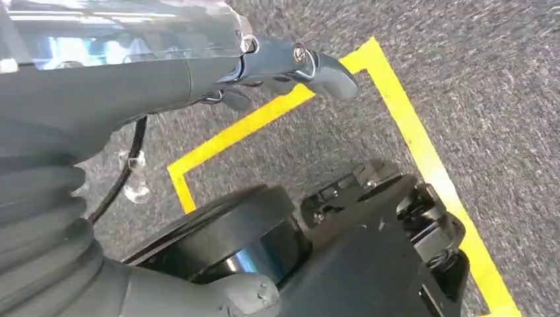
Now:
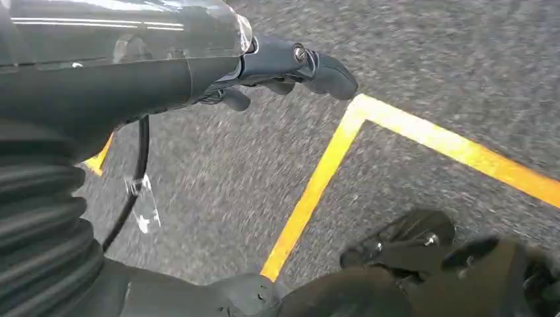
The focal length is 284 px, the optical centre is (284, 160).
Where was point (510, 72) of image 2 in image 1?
[442, 18]
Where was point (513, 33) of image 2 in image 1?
out of view
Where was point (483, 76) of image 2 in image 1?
[420, 19]
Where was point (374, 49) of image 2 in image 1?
out of view
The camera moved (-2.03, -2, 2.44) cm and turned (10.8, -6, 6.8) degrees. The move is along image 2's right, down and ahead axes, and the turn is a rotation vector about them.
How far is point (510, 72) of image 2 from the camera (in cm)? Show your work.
In image 1: (442, 18)
Lens distortion: small
Corrected for the turn = (442, 18) rotated by (-10.8, 6, -6.8) degrees = (454, 55)
Parallax in x = 454 - 510 = -56 px
Pixels from centre = 454 - 284 = 170 px
Depth = (focal length × move right - pixels from centre × move ahead) / parallax = (284 × (-2.03) - 170 × 2.44) / (-56) = (-576.52 - 414.8) / (-56) = -991.32 / (-56) = 17.7 cm
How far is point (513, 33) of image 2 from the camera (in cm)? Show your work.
In image 1: out of view, so can't triangulate
Depth ≈ 16.9 cm
